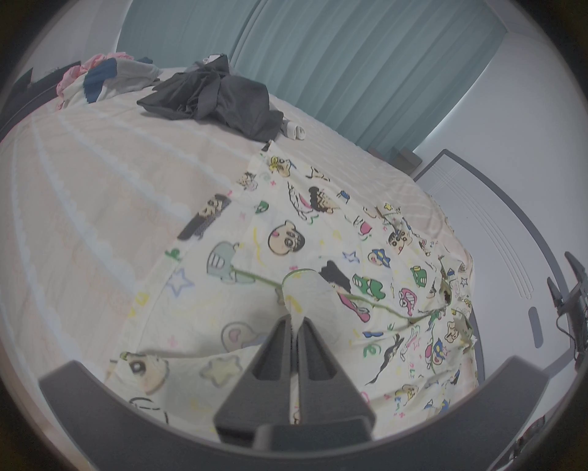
Taking depth into account, what's the distance between the spot at pixel column 239, row 229 and the spot at pixel column 406, row 195? No need to be exact.

Looks like 0.66 meters.

Taking depth into account, what's the distance between the spot at pixel column 381, row 145 and the spot at pixel column 232, row 160? No need to be exact.

Looks like 1.58 meters.

Taking depth into account, what's the distance between the spot at pixel column 230, row 106 and the spot at pixel column 402, row 197? No need to be exact.

Looks like 0.63 meters.

State how much farther from the camera the spot at pixel column 402, row 197 is than the spot at pixel column 230, row 106. No need to be exact.

Depth difference is 0.30 meters.

